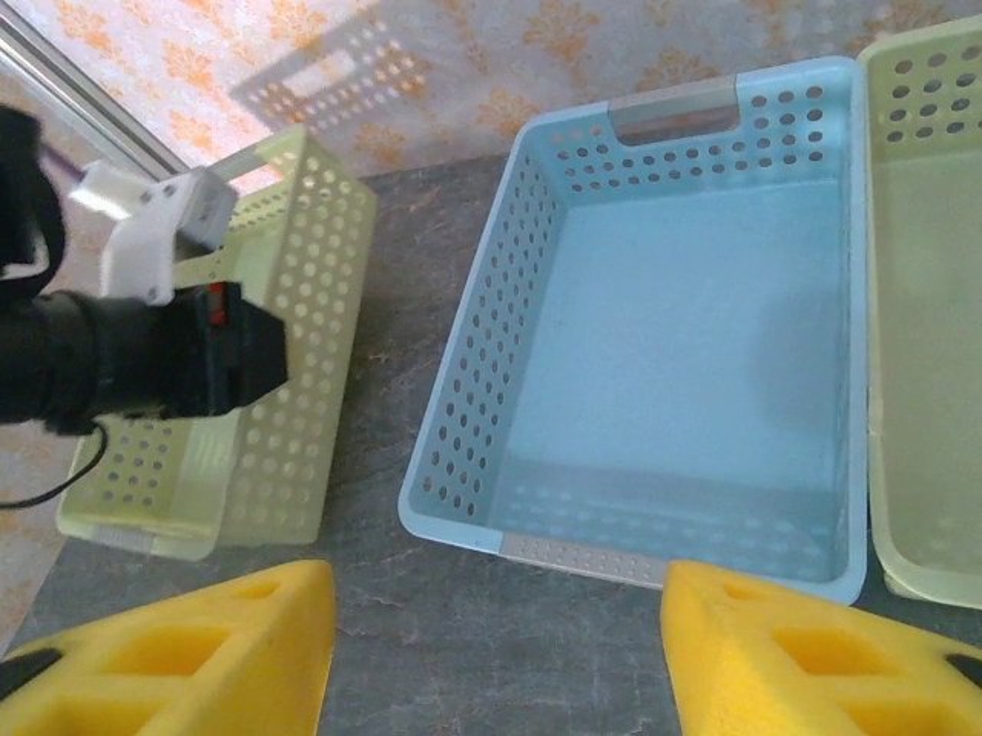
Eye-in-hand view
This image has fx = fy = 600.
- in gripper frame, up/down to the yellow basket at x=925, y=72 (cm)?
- Up by 7.3cm.
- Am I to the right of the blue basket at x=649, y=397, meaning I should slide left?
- Nope.
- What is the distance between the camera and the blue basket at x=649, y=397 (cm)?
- 36.7cm.
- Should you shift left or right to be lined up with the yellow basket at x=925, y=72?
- Right.
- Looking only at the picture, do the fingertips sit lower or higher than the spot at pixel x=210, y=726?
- Higher.
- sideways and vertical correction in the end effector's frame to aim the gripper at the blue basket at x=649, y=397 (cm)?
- Right by 9.3cm / down by 10.7cm.
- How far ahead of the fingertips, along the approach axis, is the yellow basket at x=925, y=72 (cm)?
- 29.5cm.
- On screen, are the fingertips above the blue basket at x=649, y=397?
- Nope.
